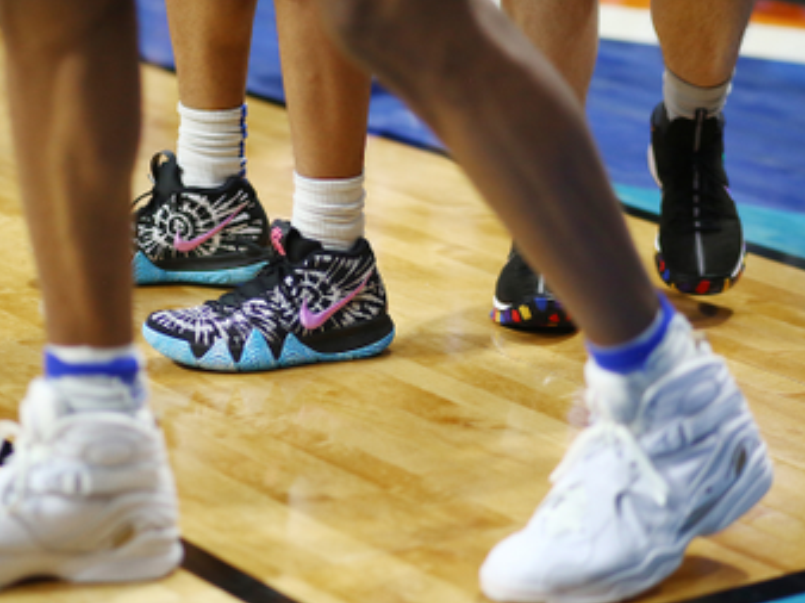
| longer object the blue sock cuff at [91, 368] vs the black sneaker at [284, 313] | the black sneaker |
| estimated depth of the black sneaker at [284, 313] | 2.62 m |
